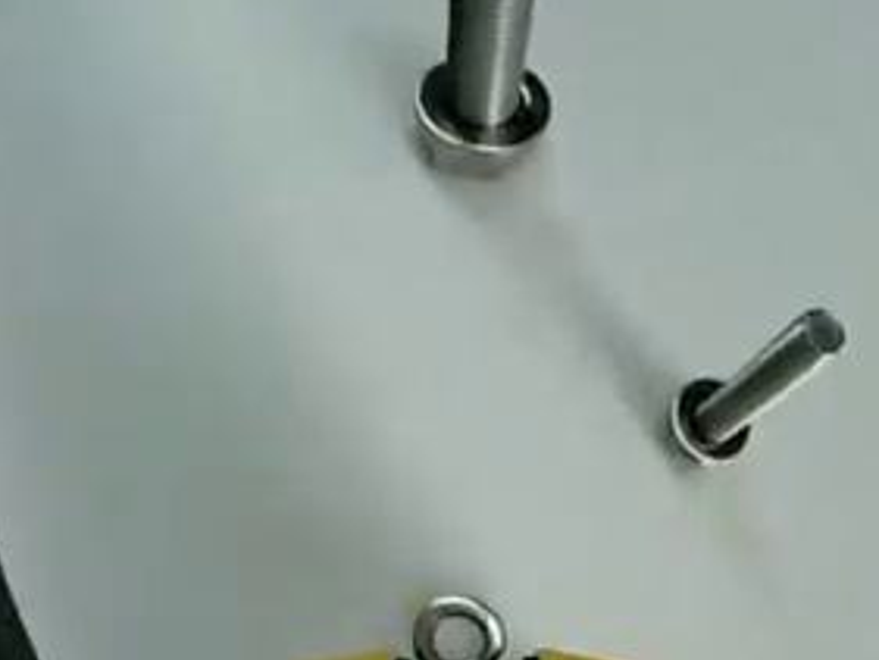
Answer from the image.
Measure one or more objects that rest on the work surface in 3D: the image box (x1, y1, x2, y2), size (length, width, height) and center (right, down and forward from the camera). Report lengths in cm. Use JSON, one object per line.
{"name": "silver metal bolt", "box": [673, 310, 848, 466], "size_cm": [1.8, 1.3, 6.1], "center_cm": [6.1, 1.3, 12.3]}

